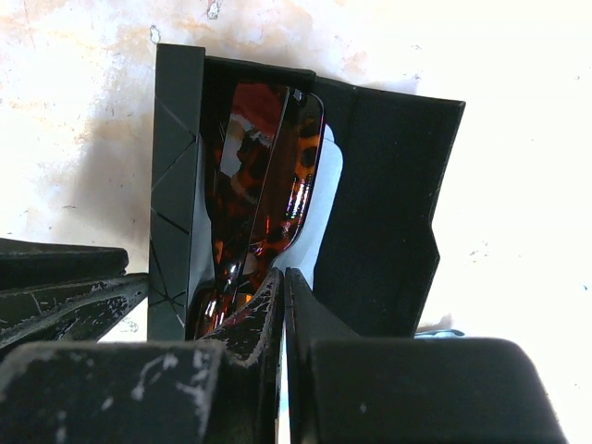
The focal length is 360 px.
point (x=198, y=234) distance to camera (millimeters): 130
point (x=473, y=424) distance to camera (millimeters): 30
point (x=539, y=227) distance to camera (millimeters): 166
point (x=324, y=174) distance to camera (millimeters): 143
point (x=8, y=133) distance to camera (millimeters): 145
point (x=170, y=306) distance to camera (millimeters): 137
